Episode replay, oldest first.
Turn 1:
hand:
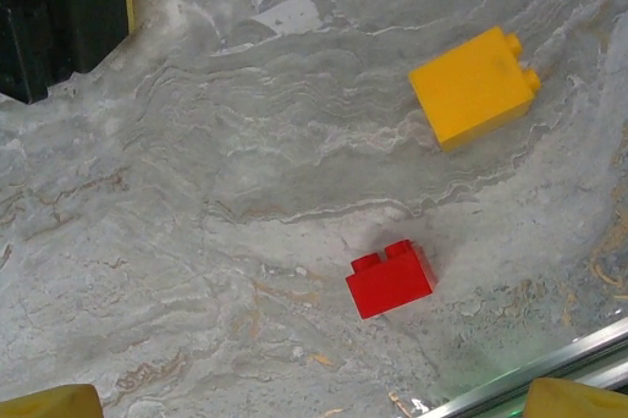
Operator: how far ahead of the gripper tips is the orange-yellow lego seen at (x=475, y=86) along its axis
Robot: Measured along the approach axis, the fingertips are short of the orange-yellow lego seen at (x=475, y=86) by 12.0 centimeters.
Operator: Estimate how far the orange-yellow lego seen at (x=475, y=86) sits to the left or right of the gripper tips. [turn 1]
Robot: The lateral move that lines the hand up with the orange-yellow lego seen at (x=475, y=86) is 6.4 centimeters to the right.
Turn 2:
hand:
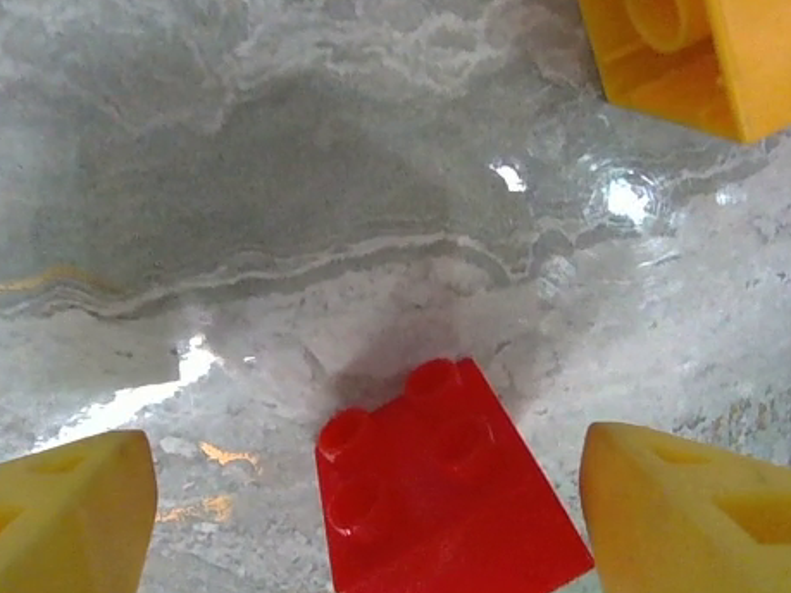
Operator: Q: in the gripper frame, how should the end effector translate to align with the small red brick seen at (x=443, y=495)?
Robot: Depth aside, aligning with the small red brick seen at (x=443, y=495) needs a move of 1.0 centimeters to the right and 0.3 centimeters down.
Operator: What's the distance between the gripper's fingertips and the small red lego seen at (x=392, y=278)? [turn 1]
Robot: The small red lego seen at (x=392, y=278) is located 10.9 centimeters from the end effector's fingertips.
